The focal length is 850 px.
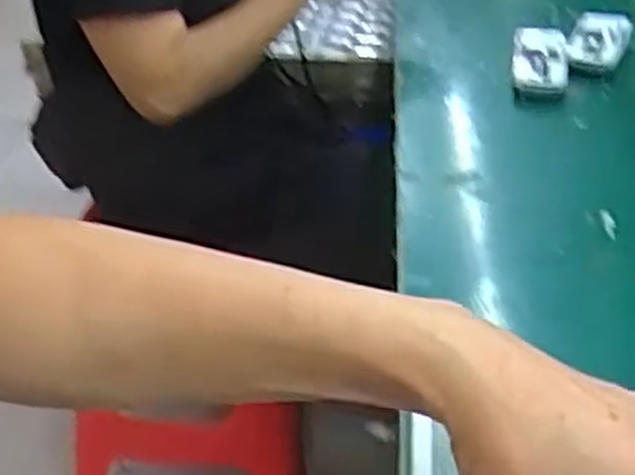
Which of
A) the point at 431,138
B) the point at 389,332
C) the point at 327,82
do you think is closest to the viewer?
the point at 389,332

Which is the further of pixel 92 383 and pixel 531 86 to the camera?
pixel 531 86

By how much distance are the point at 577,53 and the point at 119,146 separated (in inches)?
22.77

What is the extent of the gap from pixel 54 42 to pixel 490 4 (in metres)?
0.74

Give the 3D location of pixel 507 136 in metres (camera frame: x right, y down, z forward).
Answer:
(0.188, -0.100, 0.840)

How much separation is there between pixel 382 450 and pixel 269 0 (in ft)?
2.73

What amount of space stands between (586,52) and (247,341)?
0.69 meters

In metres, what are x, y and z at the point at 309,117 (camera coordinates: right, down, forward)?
(-0.010, -0.155, 1.102)

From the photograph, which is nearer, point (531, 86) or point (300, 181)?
point (531, 86)

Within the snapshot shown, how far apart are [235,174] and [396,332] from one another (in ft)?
2.50

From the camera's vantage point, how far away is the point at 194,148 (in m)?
1.07

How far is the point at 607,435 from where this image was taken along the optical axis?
0.31 metres

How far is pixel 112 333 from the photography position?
354 mm

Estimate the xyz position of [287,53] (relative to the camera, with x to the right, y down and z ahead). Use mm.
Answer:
(-51, -316, 1464)

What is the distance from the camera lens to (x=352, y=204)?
102.5cm

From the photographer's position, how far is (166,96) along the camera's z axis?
3.074ft

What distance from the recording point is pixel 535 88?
0.86 meters

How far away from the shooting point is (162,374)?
0.36 metres

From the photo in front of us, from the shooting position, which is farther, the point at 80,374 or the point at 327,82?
the point at 327,82

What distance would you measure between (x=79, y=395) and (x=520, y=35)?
70.4 cm

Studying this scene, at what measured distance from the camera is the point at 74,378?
0.37 m

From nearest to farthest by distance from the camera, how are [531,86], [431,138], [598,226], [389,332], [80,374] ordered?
[389,332], [80,374], [598,226], [431,138], [531,86]

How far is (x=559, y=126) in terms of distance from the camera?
2.712ft
